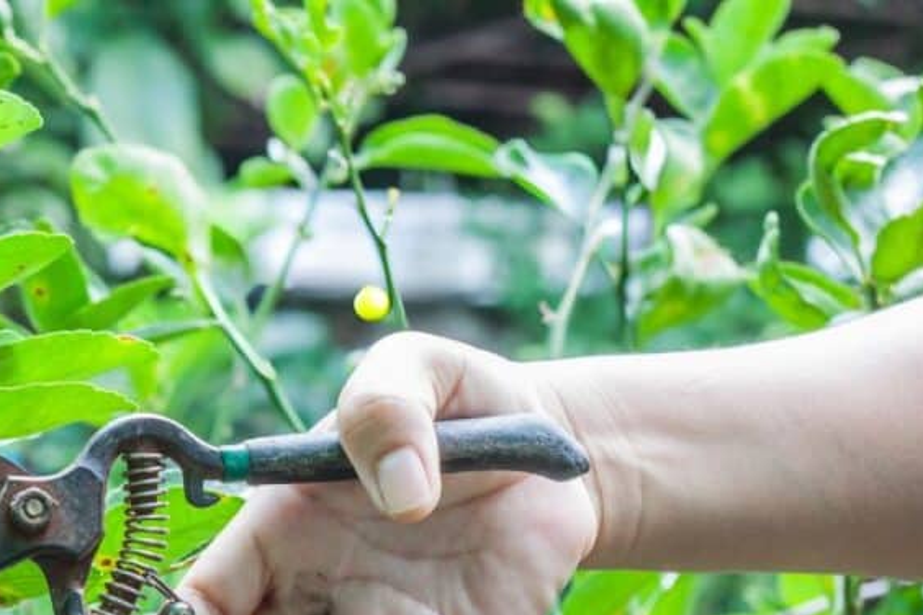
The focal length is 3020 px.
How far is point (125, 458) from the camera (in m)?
0.738
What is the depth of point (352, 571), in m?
0.803
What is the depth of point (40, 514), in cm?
71.2
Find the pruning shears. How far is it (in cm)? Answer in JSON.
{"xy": [67, 540], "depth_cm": 71.9}
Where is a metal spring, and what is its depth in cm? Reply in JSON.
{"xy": [136, 543], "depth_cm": 72.8}
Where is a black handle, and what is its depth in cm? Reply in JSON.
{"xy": [452, 452], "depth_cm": 73.9}
